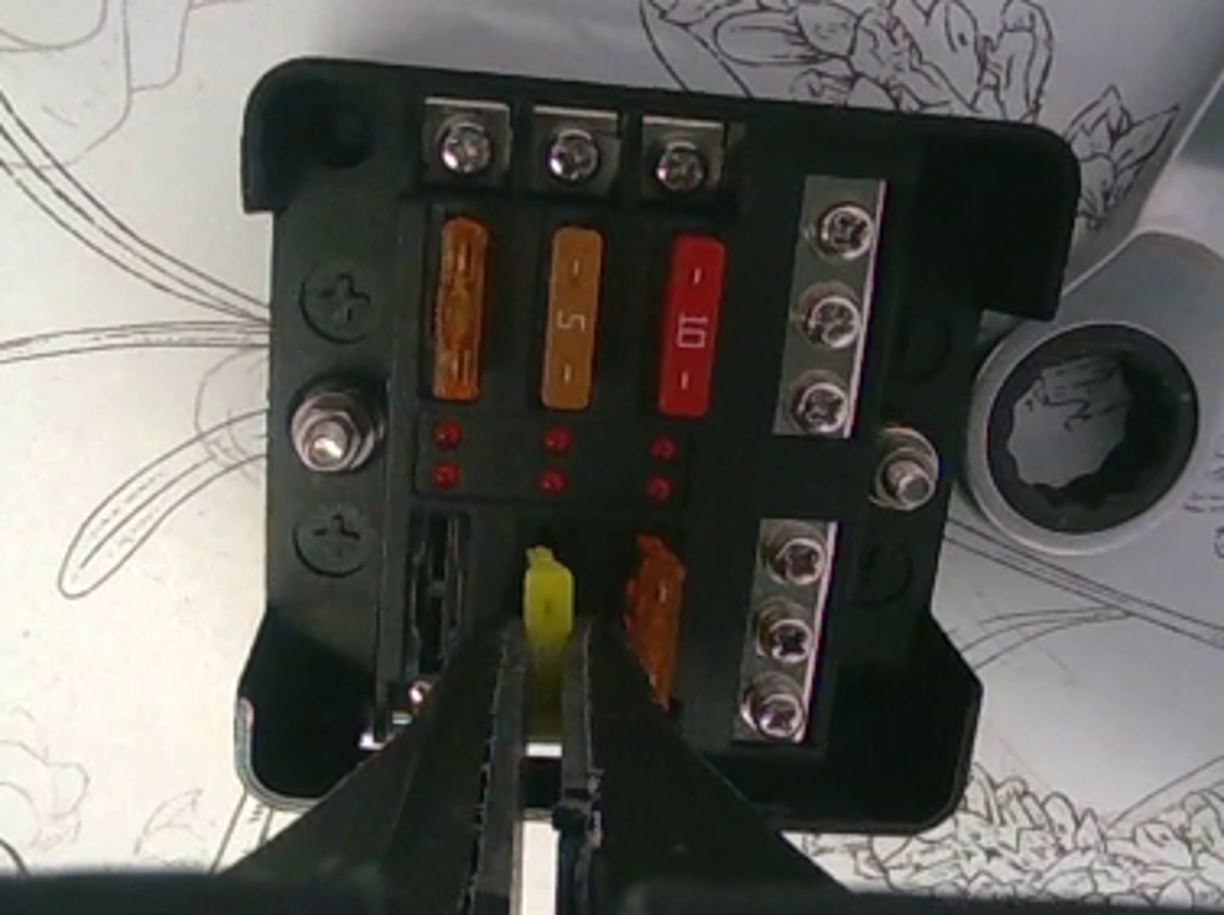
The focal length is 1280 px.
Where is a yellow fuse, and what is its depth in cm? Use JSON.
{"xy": [573, 254], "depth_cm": 14.0}
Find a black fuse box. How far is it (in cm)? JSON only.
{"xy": [631, 345], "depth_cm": 14.6}
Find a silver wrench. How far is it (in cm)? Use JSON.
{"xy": [1167, 277], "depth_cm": 16.1}
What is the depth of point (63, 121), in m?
0.16
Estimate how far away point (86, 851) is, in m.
0.19
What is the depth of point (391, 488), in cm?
14.8
